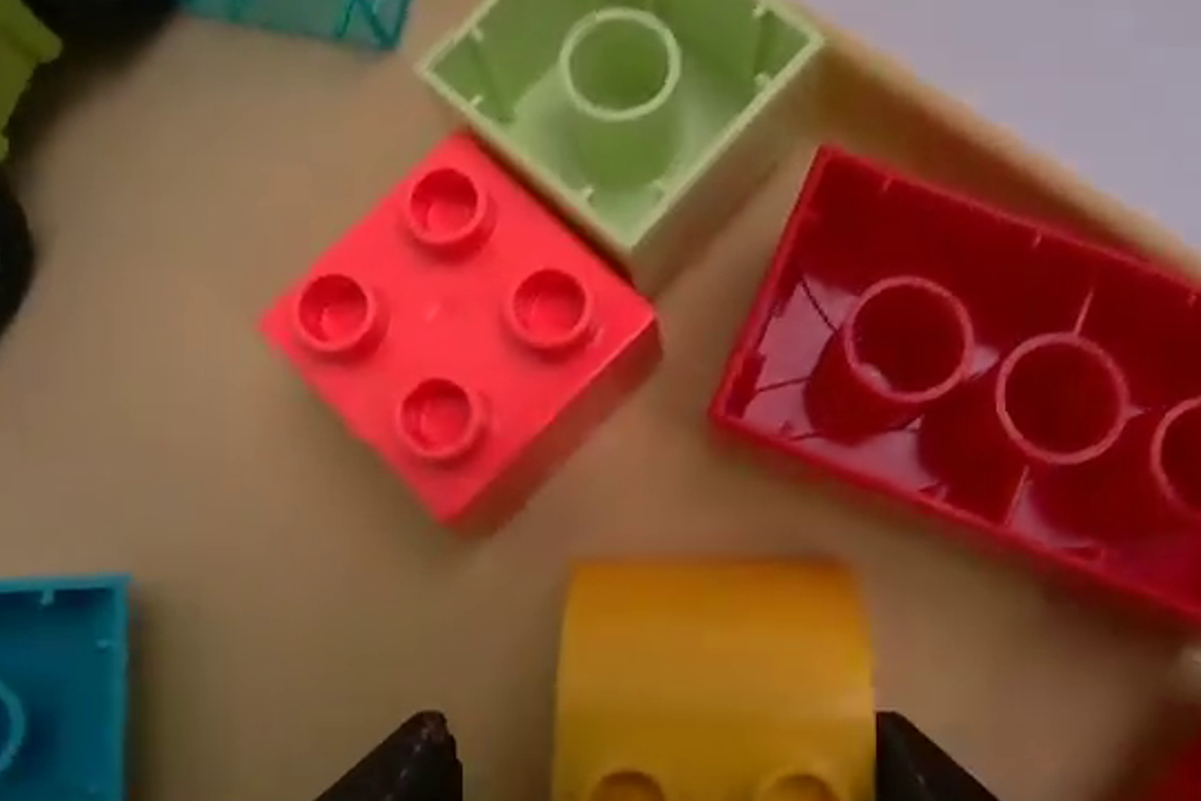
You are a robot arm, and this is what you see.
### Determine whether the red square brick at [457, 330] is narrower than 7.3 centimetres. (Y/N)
Y

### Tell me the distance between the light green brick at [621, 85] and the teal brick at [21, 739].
approx. 9.9 centimetres

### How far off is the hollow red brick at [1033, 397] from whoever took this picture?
approx. 9.4 centimetres

